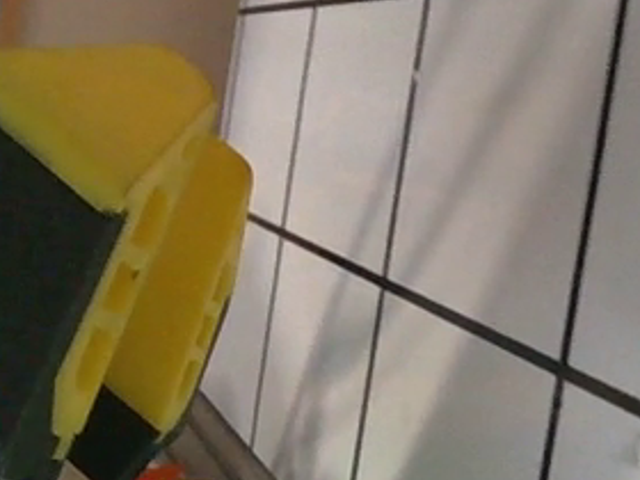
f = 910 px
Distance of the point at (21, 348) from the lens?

Approximately 12.5 centimetres

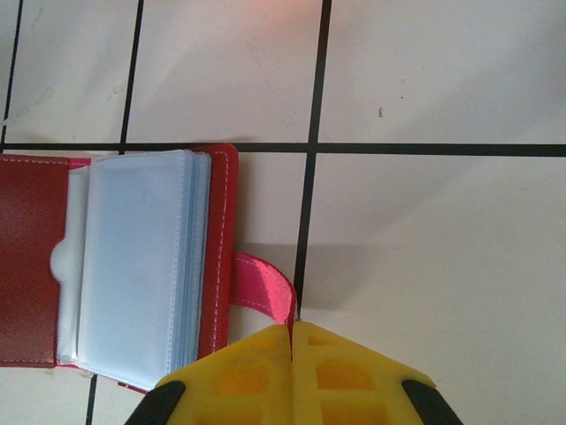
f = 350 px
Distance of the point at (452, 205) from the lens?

Approximately 11.5 centimetres

